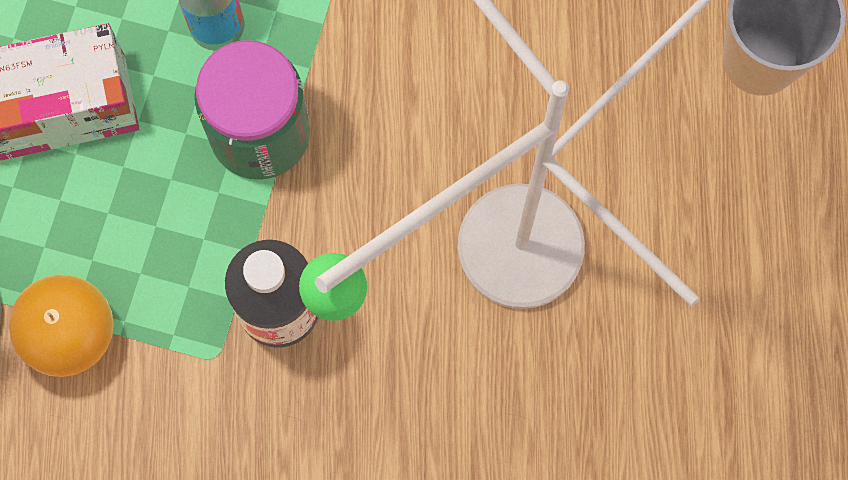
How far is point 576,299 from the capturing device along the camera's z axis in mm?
1388

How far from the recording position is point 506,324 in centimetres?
138.3

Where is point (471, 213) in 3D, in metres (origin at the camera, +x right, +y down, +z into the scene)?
(0.039, -0.022, 1.391)

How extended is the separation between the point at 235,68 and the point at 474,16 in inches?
9.51

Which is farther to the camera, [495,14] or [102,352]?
[102,352]

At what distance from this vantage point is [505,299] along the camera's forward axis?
54.09 inches

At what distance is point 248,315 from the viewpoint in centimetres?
128.1

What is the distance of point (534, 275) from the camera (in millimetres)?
1379

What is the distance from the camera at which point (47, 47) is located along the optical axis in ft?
4.452

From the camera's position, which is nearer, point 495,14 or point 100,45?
point 495,14

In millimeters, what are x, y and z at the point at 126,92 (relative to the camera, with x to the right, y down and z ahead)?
(-243, -121, 1378)

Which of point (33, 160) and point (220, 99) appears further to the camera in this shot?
point (33, 160)

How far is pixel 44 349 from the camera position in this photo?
130.7 centimetres

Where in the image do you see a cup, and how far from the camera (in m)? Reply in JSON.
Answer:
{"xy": [778, 41], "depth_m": 1.238}

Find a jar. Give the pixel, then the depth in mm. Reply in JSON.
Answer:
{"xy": [253, 109], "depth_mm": 1301}

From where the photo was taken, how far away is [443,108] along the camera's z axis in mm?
1427

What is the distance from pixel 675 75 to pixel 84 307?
530 millimetres

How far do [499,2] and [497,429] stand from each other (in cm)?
36.8

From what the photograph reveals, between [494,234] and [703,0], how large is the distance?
13.43 inches
